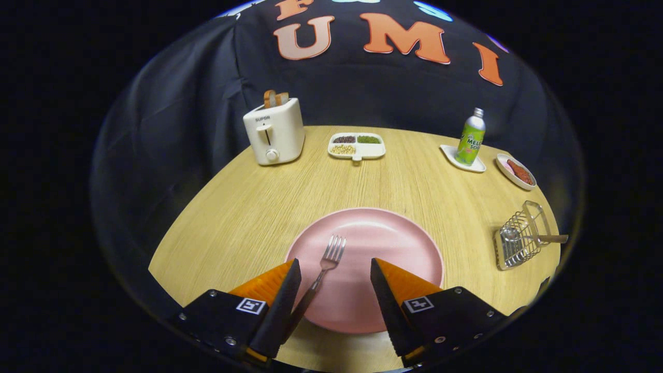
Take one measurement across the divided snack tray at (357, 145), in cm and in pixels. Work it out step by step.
Real span ≈ 16.8 cm
Edges: (327, 147), (385, 147)
Span in pixels = 385 − 327 = 58 px
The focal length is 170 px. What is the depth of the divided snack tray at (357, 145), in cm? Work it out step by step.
Distance = focal length × real span / span in pixels = 170 × 16.8 / 58 = 49.2 cm
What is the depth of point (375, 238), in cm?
24.3
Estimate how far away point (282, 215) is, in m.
0.301
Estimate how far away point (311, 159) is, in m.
0.454
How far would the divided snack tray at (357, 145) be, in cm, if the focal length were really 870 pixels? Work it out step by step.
Distance = focal length × real span / span in pixels = 870 × 16.8 / 58 = 252.0 cm
